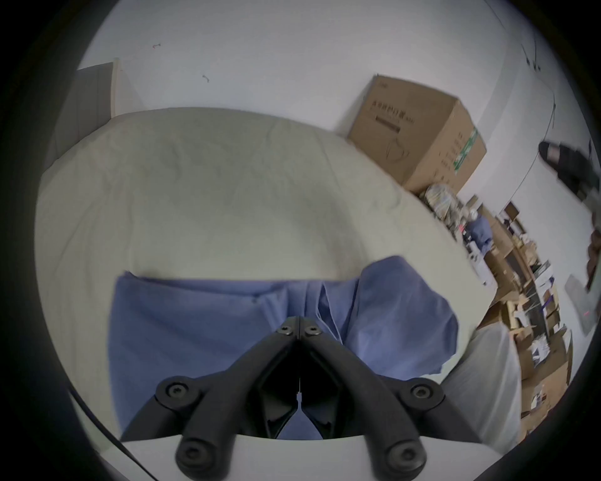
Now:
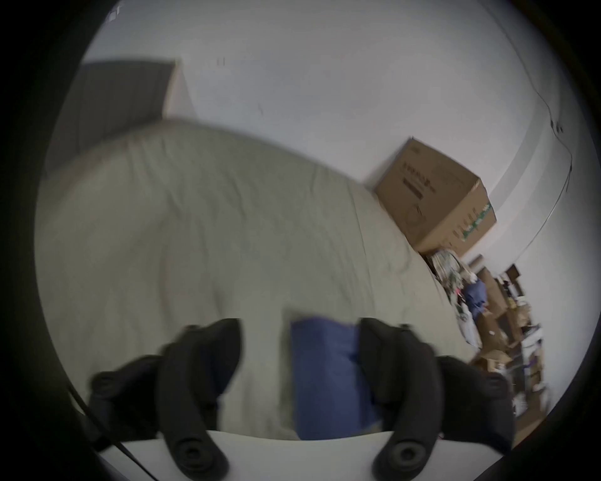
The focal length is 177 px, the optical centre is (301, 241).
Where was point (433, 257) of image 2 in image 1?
[426, 194]
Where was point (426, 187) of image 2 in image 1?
[402, 119]
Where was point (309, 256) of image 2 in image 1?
[260, 197]
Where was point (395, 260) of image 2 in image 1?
[382, 197]
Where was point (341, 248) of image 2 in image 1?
[306, 186]
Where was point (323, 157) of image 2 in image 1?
[284, 112]
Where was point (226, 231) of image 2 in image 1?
[155, 190]
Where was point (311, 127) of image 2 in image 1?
[264, 84]
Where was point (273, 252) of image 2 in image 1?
[210, 200]
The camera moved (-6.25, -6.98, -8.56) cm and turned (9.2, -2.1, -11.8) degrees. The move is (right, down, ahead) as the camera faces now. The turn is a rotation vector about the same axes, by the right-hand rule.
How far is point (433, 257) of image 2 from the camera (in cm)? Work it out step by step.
In image 1: (426, 194)
Lens distortion: too large to triangulate
Depth ≈ 73.2 cm
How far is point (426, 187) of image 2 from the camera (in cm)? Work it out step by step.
In image 1: (402, 119)
Lens distortion: too large to triangulate
Depth ≈ 77.8 cm
